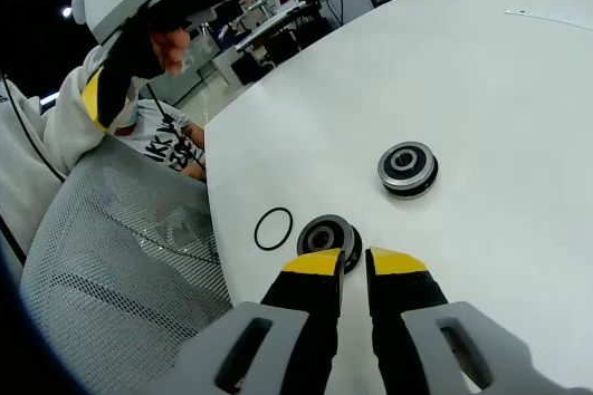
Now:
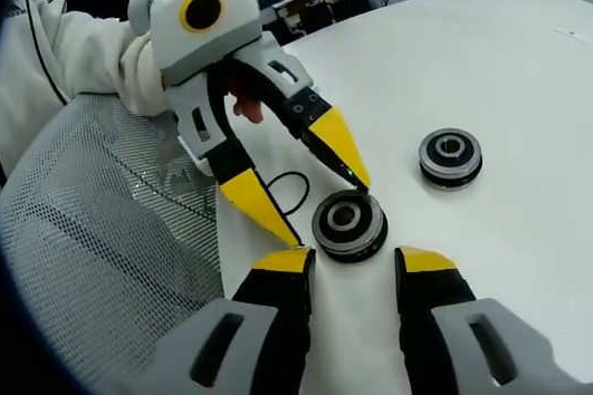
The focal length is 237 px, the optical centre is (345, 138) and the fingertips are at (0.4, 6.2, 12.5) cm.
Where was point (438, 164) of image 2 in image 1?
[395, 178]
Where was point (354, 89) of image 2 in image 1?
[317, 117]
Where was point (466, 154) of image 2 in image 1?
[419, 164]
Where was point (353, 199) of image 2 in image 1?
[327, 223]
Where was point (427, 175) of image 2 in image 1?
[388, 189]
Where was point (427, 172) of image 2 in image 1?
[387, 187]
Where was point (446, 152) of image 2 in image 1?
[401, 166]
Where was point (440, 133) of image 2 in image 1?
[394, 149]
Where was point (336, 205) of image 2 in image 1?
[314, 231]
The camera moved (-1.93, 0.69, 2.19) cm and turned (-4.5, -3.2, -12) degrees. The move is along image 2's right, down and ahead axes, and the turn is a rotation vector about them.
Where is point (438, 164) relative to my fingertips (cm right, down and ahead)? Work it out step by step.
In image 1: (395, 178)
Lens distortion: too large to triangulate
Estimated depth ≈ 13.4 cm
Right of the camera ≈ 5.6 cm
Down from the camera ≈ 1.6 cm
Offset = (right, down, depth) − fingertips = (5.6, 1.6, 13.4) − (0.4, 6.2, 12.5) = (5.2, -4.6, 0.9) cm
Would closing now pinch that exact spot? no
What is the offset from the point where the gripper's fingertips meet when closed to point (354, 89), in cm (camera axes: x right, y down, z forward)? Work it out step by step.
In image 1: (317, 117)
Lens distortion: small
Corrected for the turn = (317, 117) rotated by (4.5, 3.2, 12) degrees = (337, 94)
Parallax in x = 337 − 354 = -17 px
Pixels from centre = 337 − 345 = -8 px
Depth = (focal length × move right − pixels from centre × move ahead) / parallax = (237 × (-1.93) − (-8) × 2.19) / (-17) = (-457.41 − (-17.52)) / (-17) = -439.89 / (-17) = 25.9 cm
Right of the camera = (x − centre x) × depth / focal length = (354 − 345) × 25.9 / 237 = 1.0 cm
Down from the camera = (y − centre y) × depth / focal length = (89 − 138) × 25.9 / 237 = -5.4 cm
Offset = (right, down, depth) − fingertips = (1.0, -5.4, 25.9) − (0.4, 6.2, 12.5) = (0.6, -11.6, 13.4) cm
Would closing now pinch that exact spot? no
